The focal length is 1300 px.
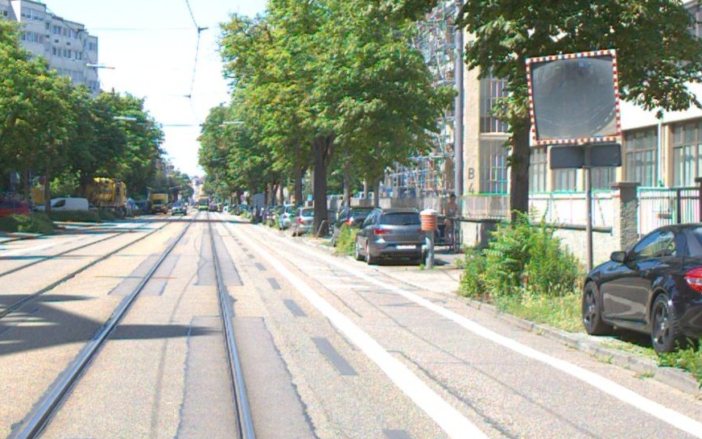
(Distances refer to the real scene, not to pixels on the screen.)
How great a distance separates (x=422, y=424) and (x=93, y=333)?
263 inches

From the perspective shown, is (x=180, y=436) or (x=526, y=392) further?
(x=526, y=392)

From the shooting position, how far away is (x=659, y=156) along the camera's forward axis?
53.1m

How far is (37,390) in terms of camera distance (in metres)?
10.2

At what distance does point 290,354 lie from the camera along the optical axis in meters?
13.2

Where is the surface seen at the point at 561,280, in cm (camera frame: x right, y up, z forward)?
(303, -84, 1919)

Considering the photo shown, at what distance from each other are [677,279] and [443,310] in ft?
22.2

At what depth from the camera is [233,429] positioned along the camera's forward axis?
8810mm

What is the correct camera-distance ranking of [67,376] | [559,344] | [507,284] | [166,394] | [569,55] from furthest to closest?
[569,55] > [507,284] > [559,344] > [67,376] > [166,394]

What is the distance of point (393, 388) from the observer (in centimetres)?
1097

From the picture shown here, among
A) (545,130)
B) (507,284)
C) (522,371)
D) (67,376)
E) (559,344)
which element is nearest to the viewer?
(67,376)

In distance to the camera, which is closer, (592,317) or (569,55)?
(592,317)

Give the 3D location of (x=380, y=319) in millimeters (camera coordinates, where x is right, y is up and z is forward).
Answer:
(384, -1273, 17559)

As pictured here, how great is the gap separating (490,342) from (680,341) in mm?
3483

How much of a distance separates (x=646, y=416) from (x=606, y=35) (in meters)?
11.9

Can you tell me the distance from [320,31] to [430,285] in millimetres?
23223

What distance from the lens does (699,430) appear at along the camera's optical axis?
9462 millimetres

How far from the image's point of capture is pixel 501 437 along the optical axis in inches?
354

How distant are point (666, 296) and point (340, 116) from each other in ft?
111

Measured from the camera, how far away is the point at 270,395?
1038 cm

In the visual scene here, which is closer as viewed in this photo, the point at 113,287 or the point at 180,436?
the point at 180,436

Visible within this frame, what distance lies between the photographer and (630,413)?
33.4ft

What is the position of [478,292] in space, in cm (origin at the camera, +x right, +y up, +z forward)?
(205, -113, 2126)
